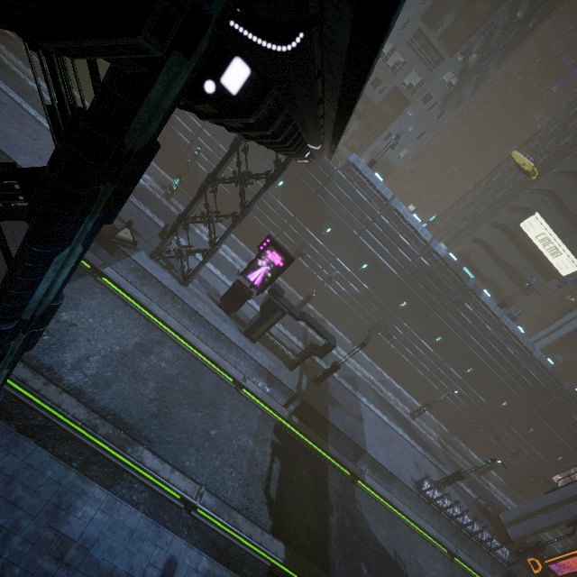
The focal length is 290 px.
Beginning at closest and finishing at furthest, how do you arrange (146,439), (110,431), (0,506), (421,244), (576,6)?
1. (0,506)
2. (110,431)
3. (146,439)
4. (421,244)
5. (576,6)

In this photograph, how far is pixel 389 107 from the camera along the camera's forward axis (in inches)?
1606

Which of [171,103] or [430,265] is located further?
[430,265]

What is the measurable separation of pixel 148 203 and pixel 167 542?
69.9ft

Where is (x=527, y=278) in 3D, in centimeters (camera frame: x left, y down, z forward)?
(-3327, -144, 4009)

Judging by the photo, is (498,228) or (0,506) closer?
(0,506)

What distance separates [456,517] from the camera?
21.8 m

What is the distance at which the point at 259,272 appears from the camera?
1867 cm

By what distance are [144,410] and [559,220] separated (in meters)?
49.8

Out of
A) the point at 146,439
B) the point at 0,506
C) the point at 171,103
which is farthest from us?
the point at 146,439

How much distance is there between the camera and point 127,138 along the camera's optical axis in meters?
3.03

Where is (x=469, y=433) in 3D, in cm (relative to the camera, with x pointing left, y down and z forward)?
(-2314, 1853, 3694)

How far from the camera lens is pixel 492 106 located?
2201 inches

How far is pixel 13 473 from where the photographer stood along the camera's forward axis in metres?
7.74

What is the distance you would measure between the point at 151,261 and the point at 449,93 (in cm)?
4029

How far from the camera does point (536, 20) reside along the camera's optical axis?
3241cm

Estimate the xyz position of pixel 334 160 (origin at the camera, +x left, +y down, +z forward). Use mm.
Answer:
(-6432, -17674, 39969)

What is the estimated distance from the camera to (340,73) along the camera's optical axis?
457 centimetres

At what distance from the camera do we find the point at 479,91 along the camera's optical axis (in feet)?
180

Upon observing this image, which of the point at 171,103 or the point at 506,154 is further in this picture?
the point at 506,154

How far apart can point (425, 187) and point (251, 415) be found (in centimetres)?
6295

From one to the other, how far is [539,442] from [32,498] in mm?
49690

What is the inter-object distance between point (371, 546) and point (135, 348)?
17.0 m
